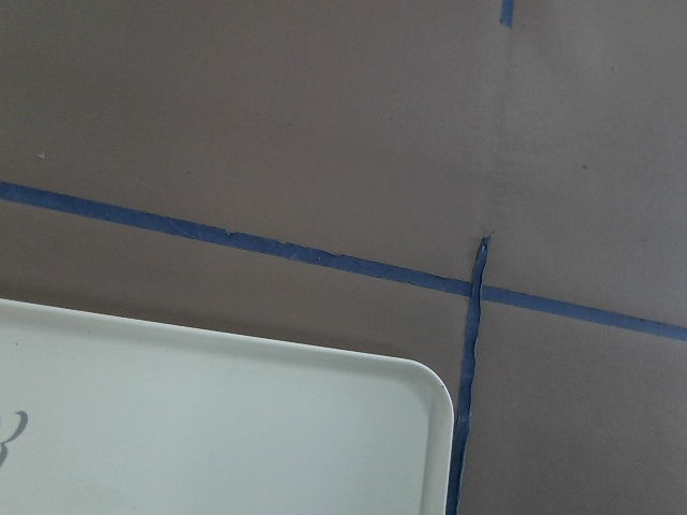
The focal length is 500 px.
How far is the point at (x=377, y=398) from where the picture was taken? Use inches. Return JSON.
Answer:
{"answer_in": 12.0}
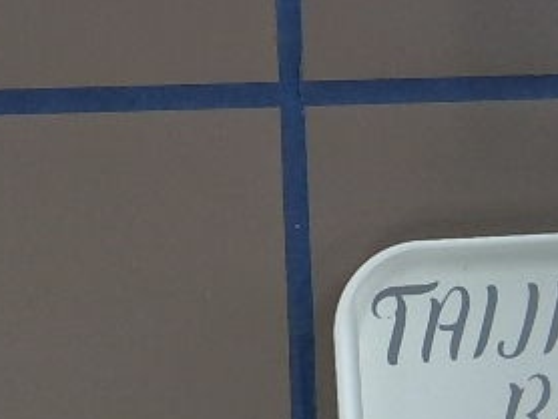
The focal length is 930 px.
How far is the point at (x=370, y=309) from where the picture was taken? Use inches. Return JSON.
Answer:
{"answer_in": 14.4}
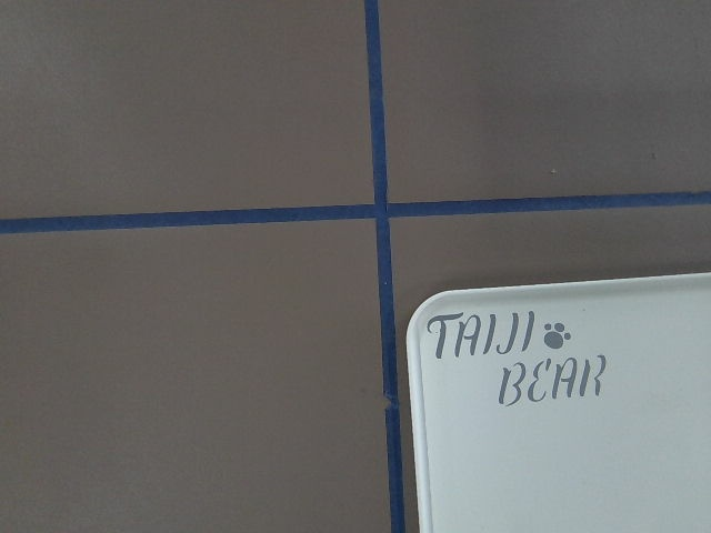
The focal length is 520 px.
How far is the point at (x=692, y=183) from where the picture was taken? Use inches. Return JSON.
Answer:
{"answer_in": 15.2}
